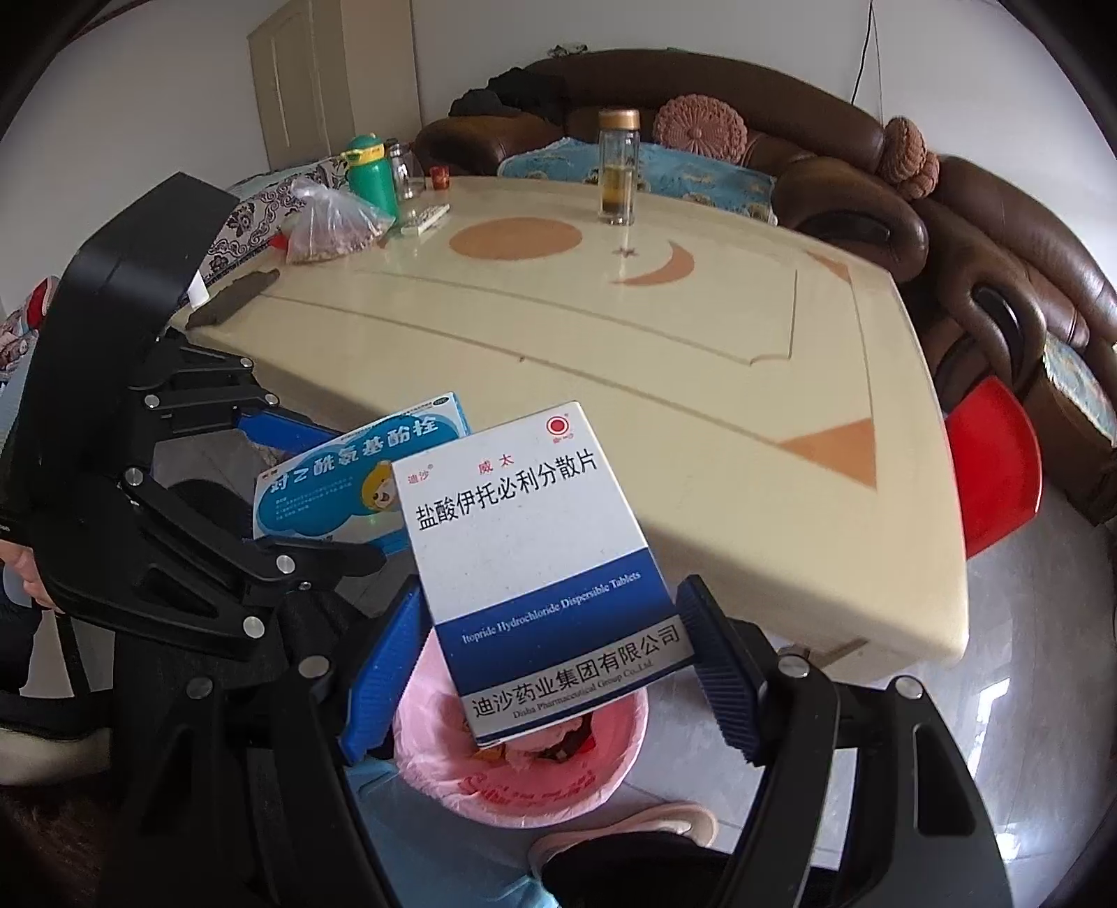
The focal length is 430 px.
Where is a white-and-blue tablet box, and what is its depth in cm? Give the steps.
Pixel: (531, 545)
Endpoints: (429, 609), (642, 532)
Apparent span = √((642 − 429)² + (609 − 532)²) = 226 px
Physical span ≈ 5.9 cm
Distance from the camera = focal length × physical span ÷ apparent span = 430 × 5.9 ÷ 226 = 11.2 cm
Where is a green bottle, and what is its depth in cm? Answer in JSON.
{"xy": [371, 174], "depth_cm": 57.7}
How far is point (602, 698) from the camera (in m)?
0.093
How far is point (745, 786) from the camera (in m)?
0.493
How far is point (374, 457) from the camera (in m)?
0.174
